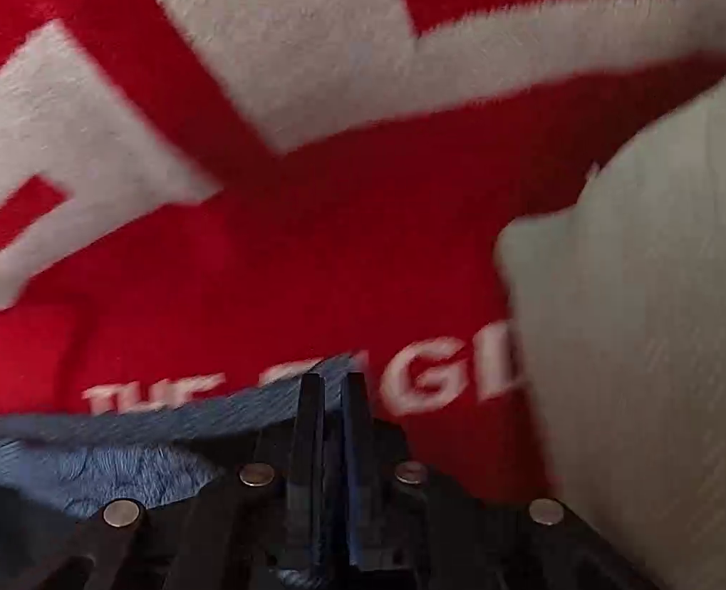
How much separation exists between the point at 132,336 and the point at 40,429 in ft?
0.269

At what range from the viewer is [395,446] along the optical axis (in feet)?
0.297

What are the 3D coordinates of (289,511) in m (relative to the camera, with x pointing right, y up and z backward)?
(-0.012, -0.038, -0.069)

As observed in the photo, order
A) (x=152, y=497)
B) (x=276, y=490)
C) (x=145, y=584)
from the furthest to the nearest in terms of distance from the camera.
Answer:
(x=152, y=497) > (x=276, y=490) > (x=145, y=584)

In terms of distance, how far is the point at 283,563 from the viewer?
6.2 cm

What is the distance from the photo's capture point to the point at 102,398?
19.3 centimetres

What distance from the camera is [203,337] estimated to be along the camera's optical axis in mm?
177

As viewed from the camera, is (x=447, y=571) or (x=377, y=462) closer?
(x=447, y=571)

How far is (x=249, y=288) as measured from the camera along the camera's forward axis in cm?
17.1

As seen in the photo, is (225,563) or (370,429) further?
(370,429)

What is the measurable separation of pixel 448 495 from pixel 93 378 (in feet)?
0.650

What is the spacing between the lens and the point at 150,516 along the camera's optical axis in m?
0.065

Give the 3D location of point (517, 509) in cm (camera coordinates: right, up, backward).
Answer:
(2.8, -3.8, -6.8)

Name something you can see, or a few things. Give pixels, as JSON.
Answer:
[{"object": "blanket", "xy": [338, 234]}]

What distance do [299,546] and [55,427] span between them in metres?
0.190

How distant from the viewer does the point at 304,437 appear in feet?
0.289

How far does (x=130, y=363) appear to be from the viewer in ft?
0.620

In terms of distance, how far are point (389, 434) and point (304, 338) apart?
7.4cm
